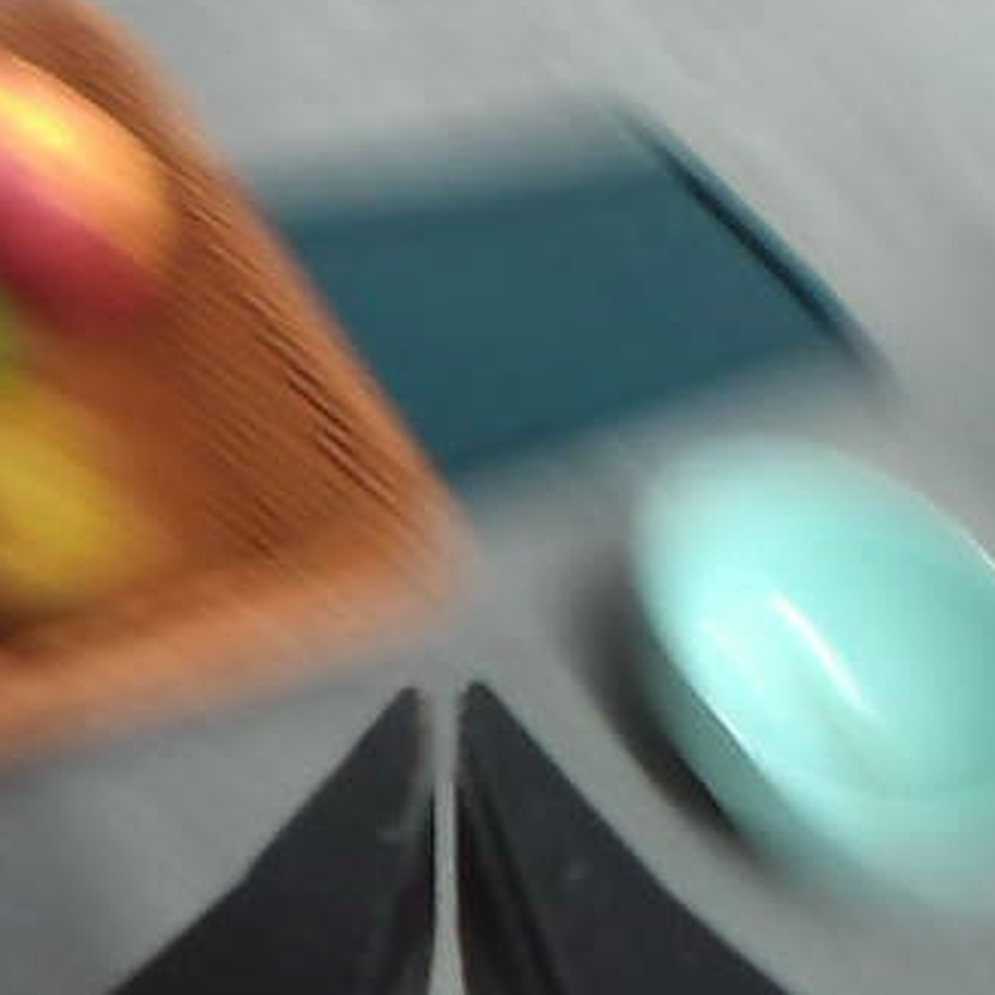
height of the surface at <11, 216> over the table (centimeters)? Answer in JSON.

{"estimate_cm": 6.6}

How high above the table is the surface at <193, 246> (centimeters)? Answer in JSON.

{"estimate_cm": 5.0}

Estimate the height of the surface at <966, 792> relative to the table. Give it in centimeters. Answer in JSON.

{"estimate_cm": 2.4}

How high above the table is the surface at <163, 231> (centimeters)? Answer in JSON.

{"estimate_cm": 4.4}

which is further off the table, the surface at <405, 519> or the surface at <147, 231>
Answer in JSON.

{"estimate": "surface at <405, 519>"}

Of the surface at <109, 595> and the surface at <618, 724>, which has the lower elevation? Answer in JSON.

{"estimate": "surface at <618, 724>"}

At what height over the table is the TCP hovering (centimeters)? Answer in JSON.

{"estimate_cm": 23.7}

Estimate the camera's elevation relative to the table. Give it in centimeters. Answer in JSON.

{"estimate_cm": 34.1}

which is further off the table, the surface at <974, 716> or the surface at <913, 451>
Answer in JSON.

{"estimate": "surface at <974, 716>"}

